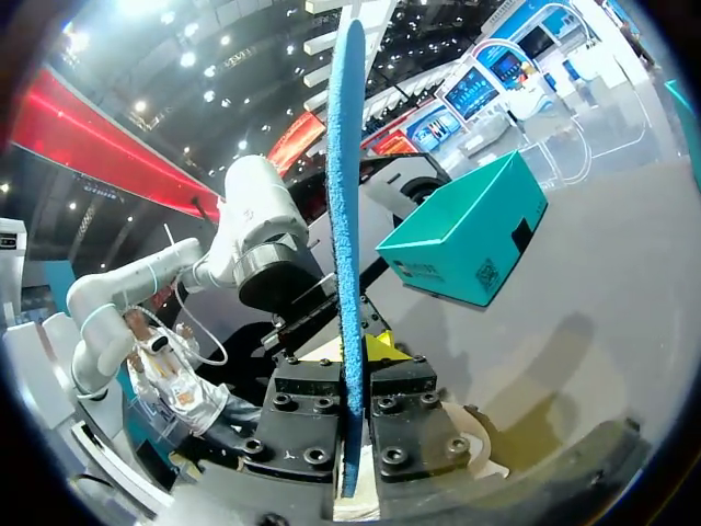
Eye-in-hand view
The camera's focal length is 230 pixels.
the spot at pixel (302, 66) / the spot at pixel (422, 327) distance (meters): 6.709
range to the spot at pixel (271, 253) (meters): 0.191
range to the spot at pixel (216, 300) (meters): 2.373
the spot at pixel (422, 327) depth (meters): 0.435
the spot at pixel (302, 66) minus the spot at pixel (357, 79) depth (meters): 4.501
